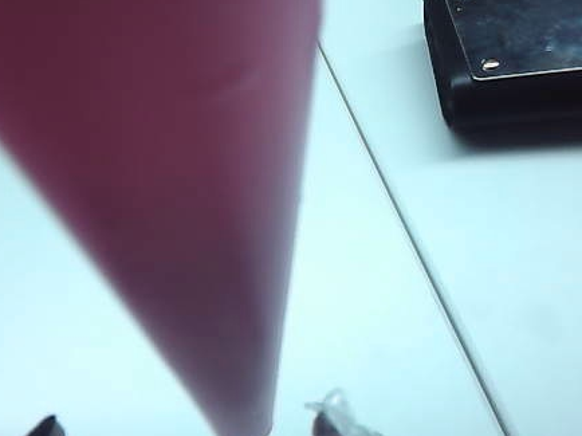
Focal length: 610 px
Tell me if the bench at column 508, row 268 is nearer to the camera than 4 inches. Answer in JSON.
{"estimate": false}
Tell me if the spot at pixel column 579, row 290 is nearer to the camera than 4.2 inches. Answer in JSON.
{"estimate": false}
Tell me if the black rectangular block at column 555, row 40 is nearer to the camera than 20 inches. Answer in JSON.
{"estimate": true}
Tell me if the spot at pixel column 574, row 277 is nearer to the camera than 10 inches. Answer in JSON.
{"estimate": true}
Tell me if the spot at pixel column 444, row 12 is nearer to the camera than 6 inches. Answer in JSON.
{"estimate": false}
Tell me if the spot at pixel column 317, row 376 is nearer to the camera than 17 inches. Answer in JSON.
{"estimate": true}
